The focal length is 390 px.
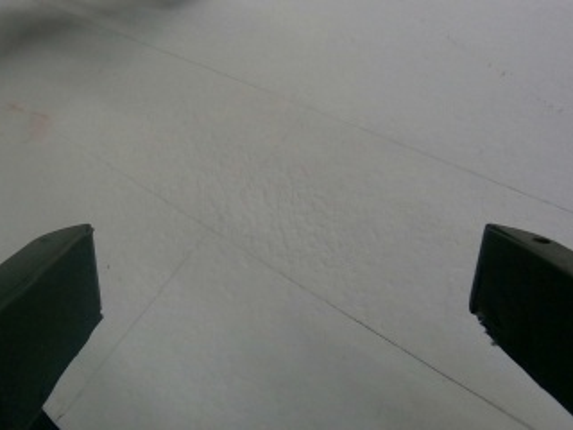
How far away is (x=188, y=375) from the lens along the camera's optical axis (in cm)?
16.4

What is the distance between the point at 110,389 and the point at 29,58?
0.855ft

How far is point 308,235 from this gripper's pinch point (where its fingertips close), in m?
0.080

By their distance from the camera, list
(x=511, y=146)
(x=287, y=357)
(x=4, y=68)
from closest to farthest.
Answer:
(x=287, y=357) → (x=511, y=146) → (x=4, y=68)

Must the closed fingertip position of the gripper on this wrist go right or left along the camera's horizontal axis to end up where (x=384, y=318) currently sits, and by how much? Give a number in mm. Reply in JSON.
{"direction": "right", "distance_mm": 43}

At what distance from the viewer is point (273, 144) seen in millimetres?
220

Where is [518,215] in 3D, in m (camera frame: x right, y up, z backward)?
(0.106, 0.000, -0.189)

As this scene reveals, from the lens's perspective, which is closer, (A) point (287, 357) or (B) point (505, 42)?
(A) point (287, 357)

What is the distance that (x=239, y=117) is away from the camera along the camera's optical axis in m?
0.232

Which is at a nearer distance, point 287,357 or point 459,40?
point 287,357

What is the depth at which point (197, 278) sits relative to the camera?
0.185 m

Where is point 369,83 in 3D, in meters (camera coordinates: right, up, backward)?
(0.048, 0.078, -0.236)

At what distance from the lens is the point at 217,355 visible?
16.7 centimetres

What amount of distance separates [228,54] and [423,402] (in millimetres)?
228

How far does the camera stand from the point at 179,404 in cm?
15.9

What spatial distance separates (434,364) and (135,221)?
0.157m

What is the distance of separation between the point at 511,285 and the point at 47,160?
248 millimetres

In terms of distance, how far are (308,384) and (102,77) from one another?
0.238 meters

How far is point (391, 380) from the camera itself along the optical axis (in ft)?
0.520

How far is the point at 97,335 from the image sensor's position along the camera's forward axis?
0.571ft

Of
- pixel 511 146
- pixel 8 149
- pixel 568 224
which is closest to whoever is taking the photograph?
pixel 568 224

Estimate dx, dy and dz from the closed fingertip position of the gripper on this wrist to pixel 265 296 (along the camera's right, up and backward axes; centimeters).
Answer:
(-0.7, -3.1, -6.6)

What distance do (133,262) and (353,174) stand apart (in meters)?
0.122

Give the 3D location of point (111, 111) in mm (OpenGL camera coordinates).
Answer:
(-115, 68, -245)

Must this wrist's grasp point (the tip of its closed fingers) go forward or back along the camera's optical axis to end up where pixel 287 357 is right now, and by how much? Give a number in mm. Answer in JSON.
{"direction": "forward", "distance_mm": 52}

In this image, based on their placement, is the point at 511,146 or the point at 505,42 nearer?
the point at 511,146

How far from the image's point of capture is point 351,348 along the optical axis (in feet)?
0.542
